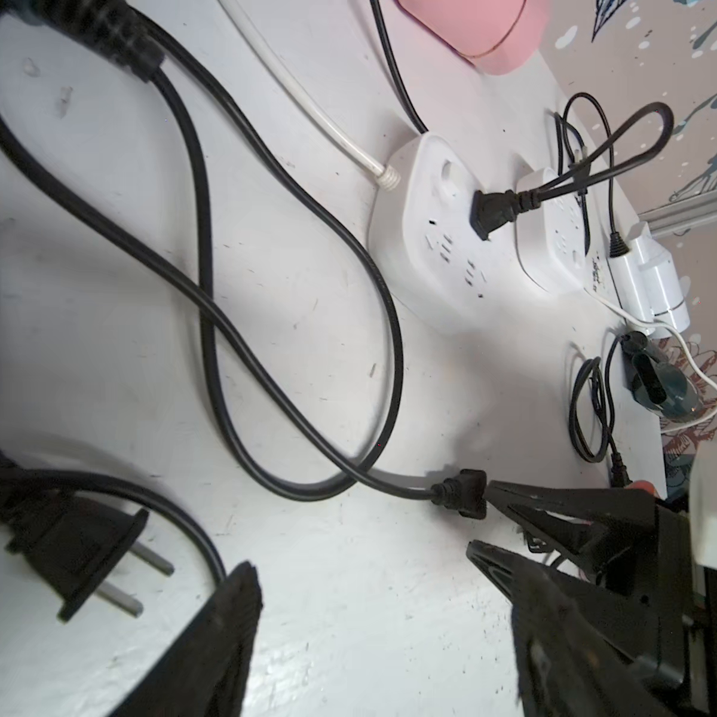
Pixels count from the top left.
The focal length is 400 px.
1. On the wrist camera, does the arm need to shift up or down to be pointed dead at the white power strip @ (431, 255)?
up
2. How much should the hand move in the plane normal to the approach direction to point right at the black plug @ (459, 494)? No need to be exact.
right 4 cm / down 8 cm
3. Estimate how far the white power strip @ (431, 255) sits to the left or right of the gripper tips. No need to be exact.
right 3 cm
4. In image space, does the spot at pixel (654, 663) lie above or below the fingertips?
below
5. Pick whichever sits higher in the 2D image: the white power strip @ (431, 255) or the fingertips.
the white power strip @ (431, 255)
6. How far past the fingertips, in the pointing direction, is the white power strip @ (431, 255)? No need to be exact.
16 cm
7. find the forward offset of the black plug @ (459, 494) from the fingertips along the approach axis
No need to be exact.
11 cm
